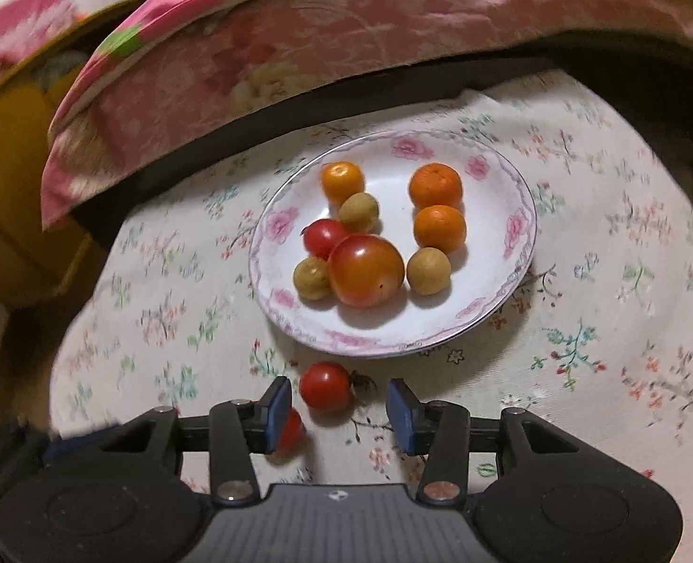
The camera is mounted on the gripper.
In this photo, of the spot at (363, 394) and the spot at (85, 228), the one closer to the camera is the spot at (363, 394).
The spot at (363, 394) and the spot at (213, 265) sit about 17.5 cm from each other.
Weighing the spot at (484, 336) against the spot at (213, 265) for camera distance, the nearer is the spot at (484, 336).
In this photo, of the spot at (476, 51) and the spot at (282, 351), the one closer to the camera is the spot at (282, 351).
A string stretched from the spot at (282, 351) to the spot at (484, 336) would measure 12.3 cm.
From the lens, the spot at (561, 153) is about 23.2 cm away.
